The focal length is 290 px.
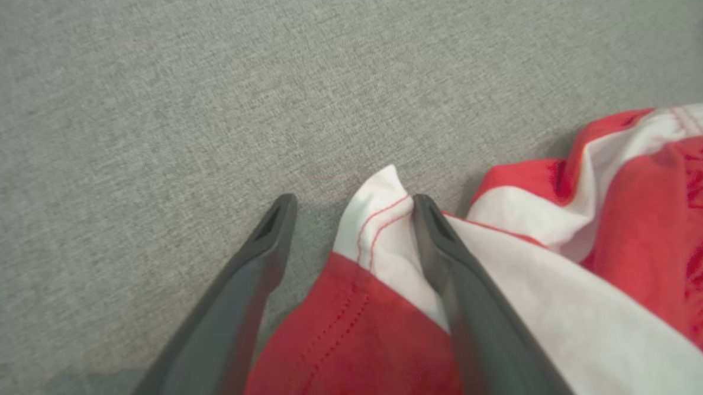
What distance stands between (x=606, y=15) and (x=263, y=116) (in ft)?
0.698

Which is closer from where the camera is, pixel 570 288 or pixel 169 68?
pixel 570 288

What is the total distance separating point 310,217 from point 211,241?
0.115 ft

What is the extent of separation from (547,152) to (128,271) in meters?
0.173

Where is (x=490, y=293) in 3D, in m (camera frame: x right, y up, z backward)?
(0.033, -0.023, -0.069)

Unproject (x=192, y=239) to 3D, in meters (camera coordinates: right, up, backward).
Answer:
(-0.055, -0.014, -0.097)

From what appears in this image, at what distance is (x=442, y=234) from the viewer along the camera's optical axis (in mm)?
88

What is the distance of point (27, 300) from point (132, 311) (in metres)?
0.034

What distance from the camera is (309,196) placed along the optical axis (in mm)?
107

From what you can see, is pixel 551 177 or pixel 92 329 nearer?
pixel 92 329

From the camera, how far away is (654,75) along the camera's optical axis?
0.527 ft

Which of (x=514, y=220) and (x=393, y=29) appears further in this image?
(x=393, y=29)

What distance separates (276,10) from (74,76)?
87 millimetres

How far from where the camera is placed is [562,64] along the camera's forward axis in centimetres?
14.6

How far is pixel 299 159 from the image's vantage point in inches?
4.31

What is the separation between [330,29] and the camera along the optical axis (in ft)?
0.415

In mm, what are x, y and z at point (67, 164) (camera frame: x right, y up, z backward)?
(-102, 12, -96)

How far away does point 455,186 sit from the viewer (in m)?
0.118

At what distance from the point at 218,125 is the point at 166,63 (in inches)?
1.42

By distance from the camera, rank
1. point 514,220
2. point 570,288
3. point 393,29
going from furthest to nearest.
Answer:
point 393,29, point 514,220, point 570,288

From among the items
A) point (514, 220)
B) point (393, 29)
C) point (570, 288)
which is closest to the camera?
point (570, 288)

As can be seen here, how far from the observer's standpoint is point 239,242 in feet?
0.326

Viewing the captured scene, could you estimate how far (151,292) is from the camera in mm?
92
